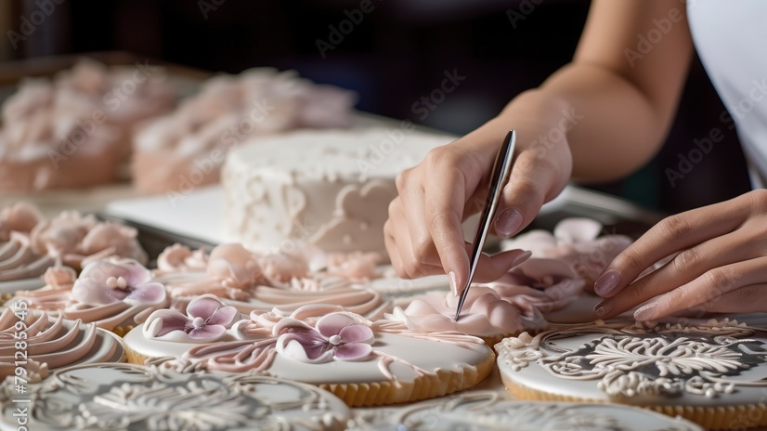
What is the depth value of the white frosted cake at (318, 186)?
I'd estimate 115.5 cm.

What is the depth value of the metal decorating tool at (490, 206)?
I'd estimate 94.6 cm.

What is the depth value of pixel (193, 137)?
I'd estimate 144.0 cm.

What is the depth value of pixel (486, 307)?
I'd estimate 94.7 cm.

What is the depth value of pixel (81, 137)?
I'd estimate 142.7 cm.

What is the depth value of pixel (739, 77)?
I'd estimate 112.5 cm.

